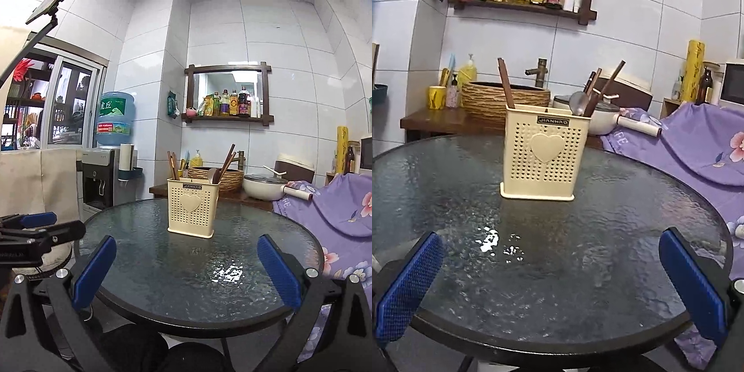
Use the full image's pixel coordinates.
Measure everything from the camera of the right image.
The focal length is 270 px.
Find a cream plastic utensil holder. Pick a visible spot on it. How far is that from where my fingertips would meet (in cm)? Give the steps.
Where the fingertips would meet: pixel (551, 224), depth ≈ 13.1 cm
Cream plastic utensil holder: pixel (545, 154), depth ≈ 45.0 cm
Ahead = object depth - fingertip depth = 45.0 - 13.1 = 31.9 cm
Right of the fingertips ≈ -1.1 cm
Down from the fingertips ≈ -3.4 cm
Straight-line distance = √(ahead² + right² + down²) = √(31.9² + (-1.1)² + (-3.4)²) = 32.1 cm
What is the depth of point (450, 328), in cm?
18.9
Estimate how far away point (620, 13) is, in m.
1.321
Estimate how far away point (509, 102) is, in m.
0.458
